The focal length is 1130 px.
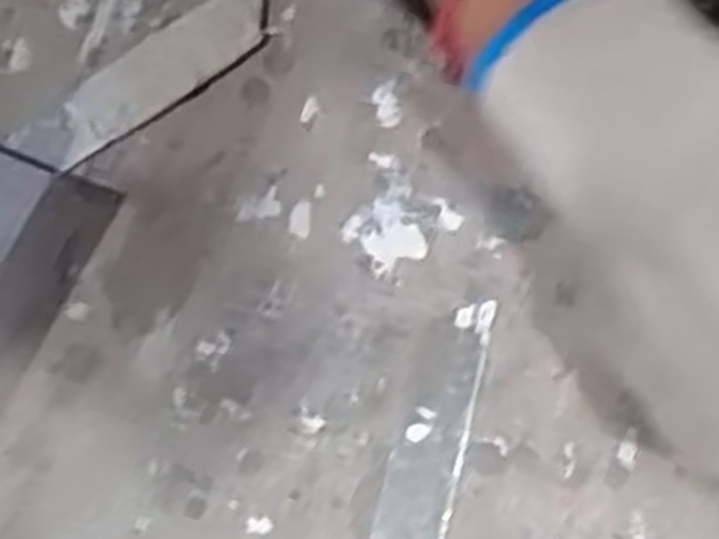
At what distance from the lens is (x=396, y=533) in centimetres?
28.5

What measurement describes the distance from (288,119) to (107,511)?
0.363ft

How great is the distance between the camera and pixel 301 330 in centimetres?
30.1

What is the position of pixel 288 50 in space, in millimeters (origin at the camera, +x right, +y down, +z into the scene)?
(-19, -62, 322)

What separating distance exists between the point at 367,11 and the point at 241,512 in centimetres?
13.9

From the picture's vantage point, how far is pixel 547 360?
29.0cm

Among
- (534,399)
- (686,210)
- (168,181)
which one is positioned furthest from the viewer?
(168,181)

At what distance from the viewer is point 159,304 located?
1.013 feet

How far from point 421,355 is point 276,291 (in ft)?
0.14

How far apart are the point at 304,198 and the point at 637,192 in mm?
125

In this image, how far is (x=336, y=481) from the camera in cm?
29.0

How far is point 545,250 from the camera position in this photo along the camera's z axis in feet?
0.97

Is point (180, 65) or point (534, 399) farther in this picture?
point (180, 65)

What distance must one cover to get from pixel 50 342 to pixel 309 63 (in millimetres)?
100

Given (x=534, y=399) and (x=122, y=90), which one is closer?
(x=534, y=399)

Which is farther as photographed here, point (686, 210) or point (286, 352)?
point (286, 352)

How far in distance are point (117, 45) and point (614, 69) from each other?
0.17 meters

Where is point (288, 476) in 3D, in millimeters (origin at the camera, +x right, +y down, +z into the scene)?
(-17, 51, 292)

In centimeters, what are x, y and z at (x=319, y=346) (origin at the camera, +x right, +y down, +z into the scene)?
(-0.9, 2.0, 29.9)

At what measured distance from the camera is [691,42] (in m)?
0.20

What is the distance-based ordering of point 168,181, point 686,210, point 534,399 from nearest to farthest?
1. point 686,210
2. point 534,399
3. point 168,181

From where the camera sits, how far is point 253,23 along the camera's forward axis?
322 millimetres

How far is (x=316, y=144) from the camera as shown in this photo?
31.3 centimetres
